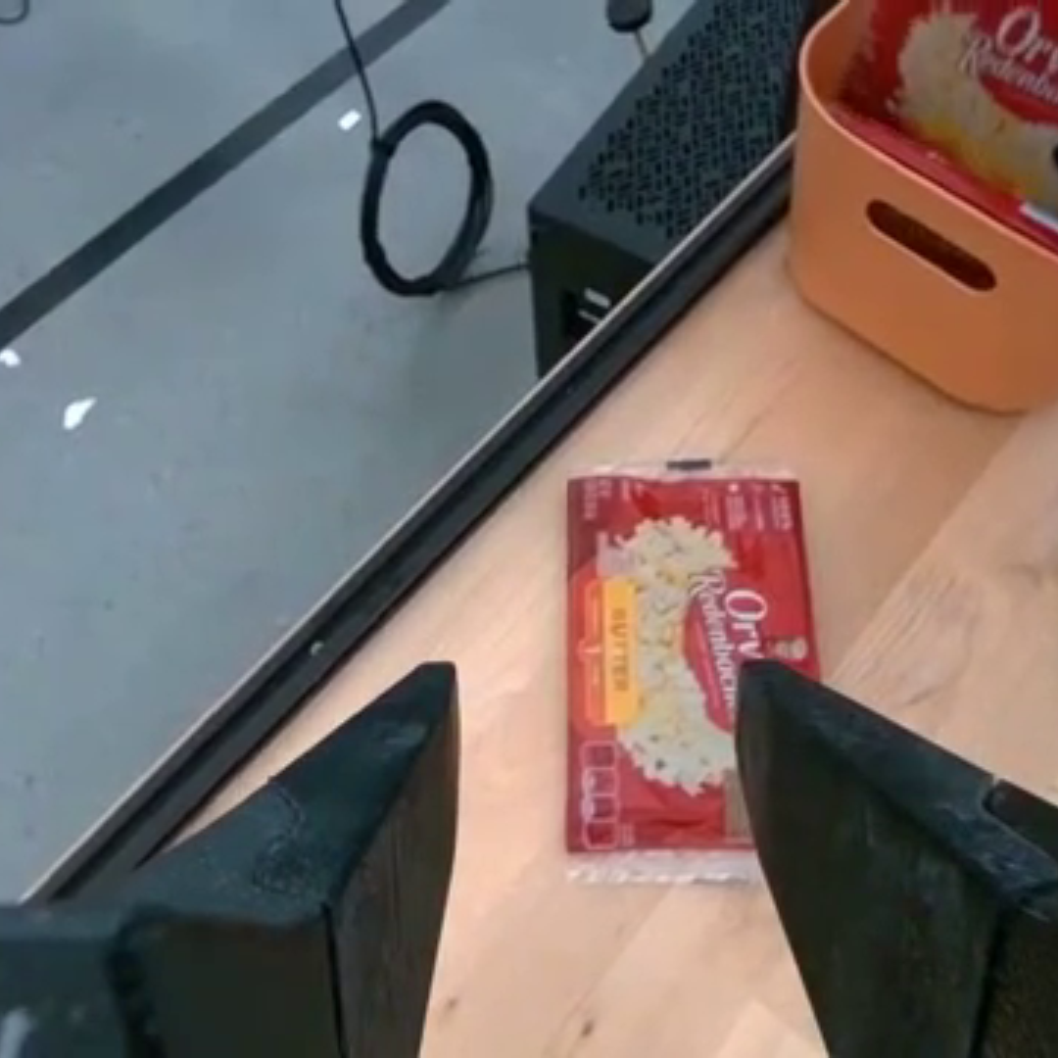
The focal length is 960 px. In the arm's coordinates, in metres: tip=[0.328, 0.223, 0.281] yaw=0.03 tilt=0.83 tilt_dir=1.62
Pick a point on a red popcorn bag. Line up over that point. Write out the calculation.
Red popcorn bag: pixel (985, 74)
Spot straight below the gripper: (578, 936)
Error right in the picture ~ 0.169 m
Error up in the picture ~ 0.305 m
Picture right, in the arm's axes = (cos(yaw), sin(yaw)) = (cos(0.03), sin(0.03)) = (1.000, 0.030)
Picture up, in the arm's axes = (-sin(yaw), cos(yaw)) = (-0.030, 1.000)
Move = error right * picture right + error up * picture up = 0.169 * (1.000, 0.030) + 0.305 * (-0.030, 1.000) = (0.160, 0.310) m
Goal = tip + move = (0.328, 0.223) + (0.160, 0.310) = (0.488, 0.533) m
Length of the move = sqrt(0.160**2 + 0.310**2) = 0.349 m
Lined up before moving (within 0.02 m)? 0.349 >= 0.02, so no
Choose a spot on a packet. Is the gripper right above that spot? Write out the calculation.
Packet: pixel (686, 571)
Spot straight below the gripper: (578, 936)
Error right in the picture ~ 0.049 m
Error up in the picture ~ 0.141 m
Picture right, in the arm's axes = (cos(yaw), sin(yaw)) = (cos(0.03), sin(0.03)) = (1.000, 0.030)
Picture up, in the arm's axes = (-sin(yaw), cos(yaw)) = (-0.030, 1.000)
Move = error right * picture right + error up * picture up = 0.049 * (1.000, 0.030) + 0.141 * (-0.030, 1.000) = (0.045, 0.142) m
Goal = tip + move = (0.328, 0.223) + (0.045, 0.142) = (0.373, 0.365) m
Length of the move = sqrt(0.045**2 + 0.142**2) = 0.149 m
Lined up (within 0.02 m)? 0.149 >= 0.02, so no
